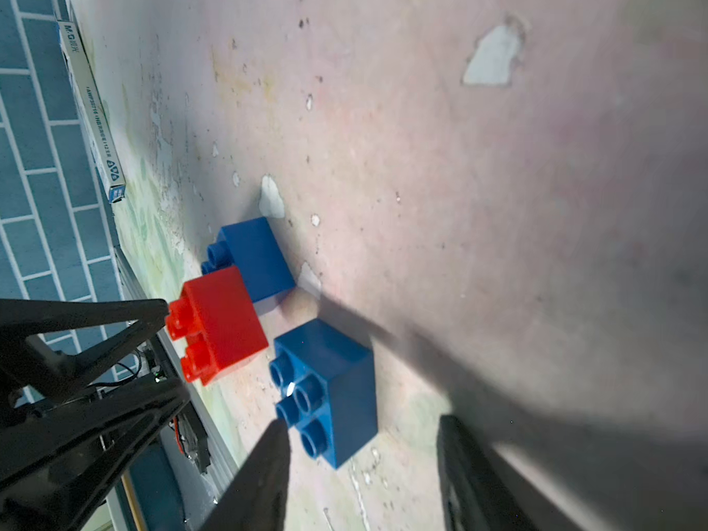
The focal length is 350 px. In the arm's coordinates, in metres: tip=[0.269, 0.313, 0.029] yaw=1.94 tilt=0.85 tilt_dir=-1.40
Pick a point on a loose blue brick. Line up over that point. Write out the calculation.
Loose blue brick: at (326, 390)
Spot straight below the gripper: (398, 393)
Error right in the picture ~ -0.010 m
Error up in the picture ~ 0.006 m
Picture right, in the arm's axes = (cos(yaw), sin(yaw)) = (cos(1.94), sin(1.94)) = (-0.361, 0.933)
Picture up, in the arm's axes = (-sin(yaw), cos(yaw)) = (-0.933, -0.361)
Move = error right * picture right + error up * picture up = -0.010 * (-0.361, 0.933) + 0.006 * (-0.933, -0.361) = (-0.002, -0.011) m
Goal = tip + move = (0.269, 0.313) + (-0.002, -0.011) = (0.267, 0.302) m
Distance to move = sqrt((-0.002)**2 + (-0.011)**2) = 0.011 m
Lined up to begin with (within 0.02 m)? 0.011 < 0.02, so yes
